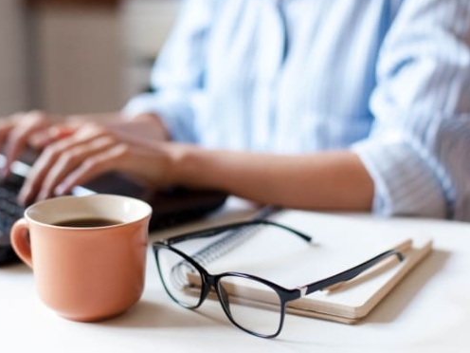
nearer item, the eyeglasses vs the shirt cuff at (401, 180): eyeglasses
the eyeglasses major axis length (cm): 17.6
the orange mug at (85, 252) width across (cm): 9.6
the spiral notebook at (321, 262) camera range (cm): 98.3
